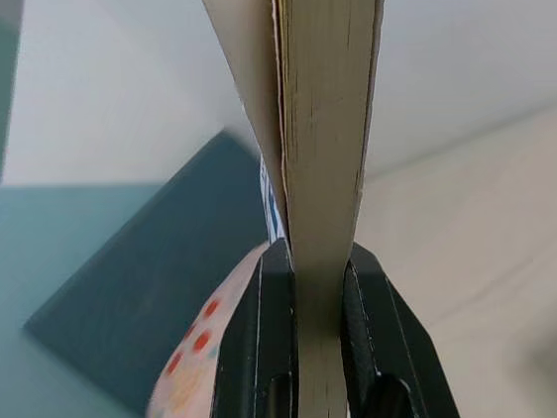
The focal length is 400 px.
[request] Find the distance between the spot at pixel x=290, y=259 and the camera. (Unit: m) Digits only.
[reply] 0.084
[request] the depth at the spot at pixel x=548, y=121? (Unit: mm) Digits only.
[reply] 812
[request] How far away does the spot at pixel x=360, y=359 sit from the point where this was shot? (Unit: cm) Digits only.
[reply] 7.1
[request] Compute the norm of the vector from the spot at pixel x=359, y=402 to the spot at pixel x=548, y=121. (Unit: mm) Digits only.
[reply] 944
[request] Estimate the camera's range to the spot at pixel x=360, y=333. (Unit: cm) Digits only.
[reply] 7.4
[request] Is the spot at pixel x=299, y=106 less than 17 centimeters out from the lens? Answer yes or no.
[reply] Yes.
